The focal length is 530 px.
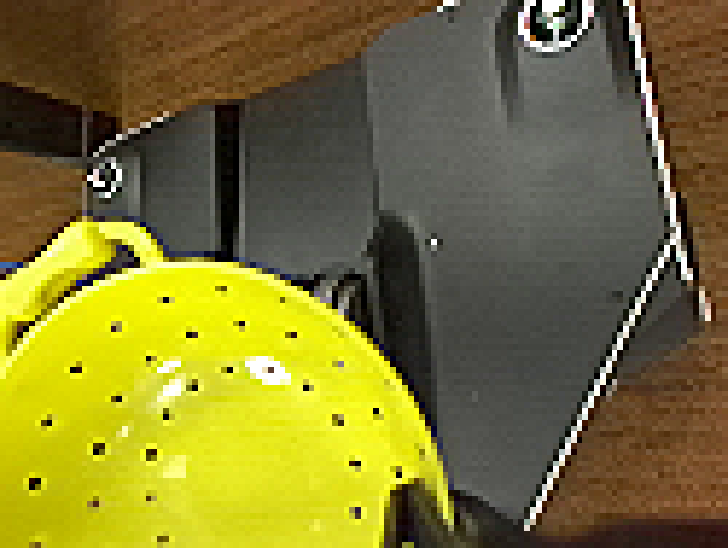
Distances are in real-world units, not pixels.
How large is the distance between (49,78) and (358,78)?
866 millimetres

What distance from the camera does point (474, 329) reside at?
414 mm

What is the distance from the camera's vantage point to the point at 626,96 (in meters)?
0.394

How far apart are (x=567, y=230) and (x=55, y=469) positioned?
362mm

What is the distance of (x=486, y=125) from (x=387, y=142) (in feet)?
0.287

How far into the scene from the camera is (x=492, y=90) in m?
0.437

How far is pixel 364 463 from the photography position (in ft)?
0.482

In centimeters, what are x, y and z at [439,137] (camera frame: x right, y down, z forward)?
(6.4, -11.7, 45.1)

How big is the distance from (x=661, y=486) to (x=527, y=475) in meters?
0.344

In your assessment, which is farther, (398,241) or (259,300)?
(398,241)

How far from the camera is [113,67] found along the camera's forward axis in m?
1.012

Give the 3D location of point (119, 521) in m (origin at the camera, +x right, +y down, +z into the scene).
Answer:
(-0.069, 0.070, 0.145)

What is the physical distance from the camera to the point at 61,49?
107.2 centimetres

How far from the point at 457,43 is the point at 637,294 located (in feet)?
0.830

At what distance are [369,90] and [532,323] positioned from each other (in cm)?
25.6

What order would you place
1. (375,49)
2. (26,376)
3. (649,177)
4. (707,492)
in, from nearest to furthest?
(26,376) < (649,177) < (375,49) < (707,492)

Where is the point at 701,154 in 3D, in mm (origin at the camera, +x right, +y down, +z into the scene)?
(385, -137, 612)

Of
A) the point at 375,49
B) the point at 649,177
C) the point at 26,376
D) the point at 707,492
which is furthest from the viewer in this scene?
the point at 707,492

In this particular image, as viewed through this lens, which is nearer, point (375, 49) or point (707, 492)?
point (375, 49)

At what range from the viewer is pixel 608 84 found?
399 mm

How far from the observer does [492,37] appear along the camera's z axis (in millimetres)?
439

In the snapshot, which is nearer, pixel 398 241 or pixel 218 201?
pixel 398 241

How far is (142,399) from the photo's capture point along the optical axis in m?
0.148
